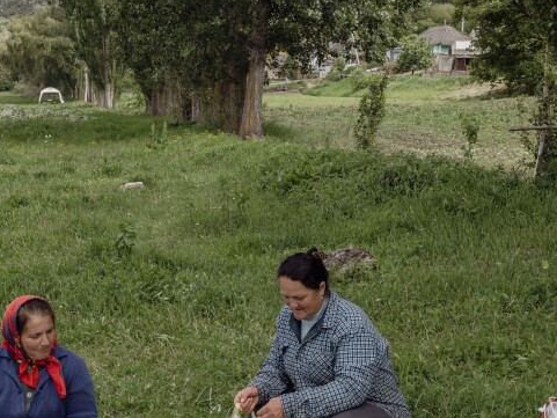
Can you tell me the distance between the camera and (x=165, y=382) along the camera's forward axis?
5991 millimetres

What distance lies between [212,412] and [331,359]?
1321 millimetres

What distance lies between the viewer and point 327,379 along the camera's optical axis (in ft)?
15.2

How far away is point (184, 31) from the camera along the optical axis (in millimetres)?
22026

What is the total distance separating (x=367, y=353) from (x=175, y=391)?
199 centimetres

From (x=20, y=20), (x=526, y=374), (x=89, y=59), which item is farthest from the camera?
(x=20, y=20)

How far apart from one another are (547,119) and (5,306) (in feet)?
28.7

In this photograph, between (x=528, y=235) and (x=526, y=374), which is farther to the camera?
(x=528, y=235)

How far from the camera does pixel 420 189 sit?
1078 cm

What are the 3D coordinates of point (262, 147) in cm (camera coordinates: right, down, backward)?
(-36, -133, -1718)

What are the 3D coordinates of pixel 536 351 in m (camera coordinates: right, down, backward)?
(1.99, 1.10, -6.15)

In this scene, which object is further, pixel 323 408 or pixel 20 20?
pixel 20 20

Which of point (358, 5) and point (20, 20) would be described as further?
point (20, 20)

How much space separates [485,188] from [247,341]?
471 centimetres

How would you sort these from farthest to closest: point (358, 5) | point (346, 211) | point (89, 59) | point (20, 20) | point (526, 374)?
point (20, 20)
point (89, 59)
point (358, 5)
point (346, 211)
point (526, 374)

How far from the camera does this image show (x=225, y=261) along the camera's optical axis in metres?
8.90

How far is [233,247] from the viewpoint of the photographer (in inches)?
372

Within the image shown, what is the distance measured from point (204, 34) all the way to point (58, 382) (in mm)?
18711

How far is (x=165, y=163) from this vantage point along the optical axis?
1710 cm

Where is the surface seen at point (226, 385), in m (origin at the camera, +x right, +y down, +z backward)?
(-0.40, 1.34, -5.88)

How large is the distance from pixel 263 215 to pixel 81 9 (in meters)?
33.6

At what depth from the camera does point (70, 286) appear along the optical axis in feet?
26.2

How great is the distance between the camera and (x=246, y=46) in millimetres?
21962
